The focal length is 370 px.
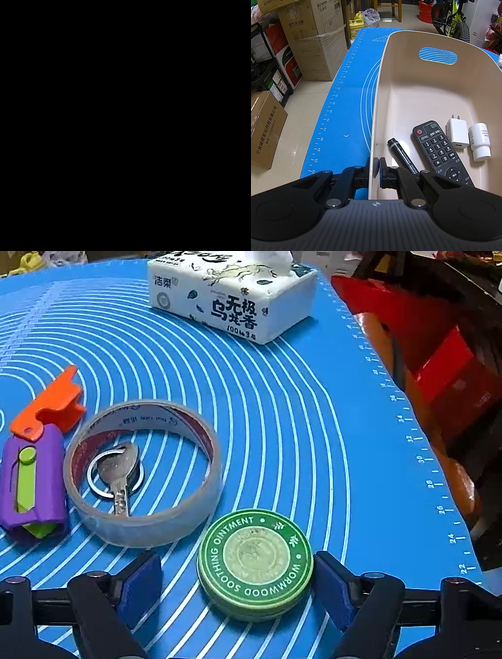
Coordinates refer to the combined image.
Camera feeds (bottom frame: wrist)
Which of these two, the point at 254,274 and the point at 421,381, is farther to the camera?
the point at 421,381

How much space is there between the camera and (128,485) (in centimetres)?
18.7

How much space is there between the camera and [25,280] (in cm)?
41.0

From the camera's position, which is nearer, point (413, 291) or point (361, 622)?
point (361, 622)

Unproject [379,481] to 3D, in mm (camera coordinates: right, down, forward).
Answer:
(76, 15, 209)

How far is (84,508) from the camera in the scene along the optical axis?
16.0 centimetres

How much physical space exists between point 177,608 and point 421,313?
0.927 m

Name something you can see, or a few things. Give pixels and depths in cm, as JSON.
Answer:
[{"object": "tissue pack", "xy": [232, 290], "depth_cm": 27.5}, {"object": "green ointment tin", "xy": [254, 563], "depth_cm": 14.7}, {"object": "tape roll", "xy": [142, 472], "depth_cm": 19.6}, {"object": "key", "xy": [118, 474], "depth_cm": 18.8}, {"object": "blue mat", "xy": [294, 421], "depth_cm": 23.8}]

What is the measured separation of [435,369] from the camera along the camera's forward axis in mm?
693

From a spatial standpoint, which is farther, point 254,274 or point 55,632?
point 254,274

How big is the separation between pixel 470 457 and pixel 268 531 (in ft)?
1.956

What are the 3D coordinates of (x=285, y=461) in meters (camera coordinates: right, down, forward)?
(0.020, 0.004, 0.214)

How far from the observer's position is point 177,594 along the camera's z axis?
0.153 metres

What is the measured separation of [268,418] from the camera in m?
0.238

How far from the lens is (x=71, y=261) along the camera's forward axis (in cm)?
139.1

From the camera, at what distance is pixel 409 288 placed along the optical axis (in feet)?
3.098

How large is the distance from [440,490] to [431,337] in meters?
0.794

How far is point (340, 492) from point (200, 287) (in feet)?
0.678
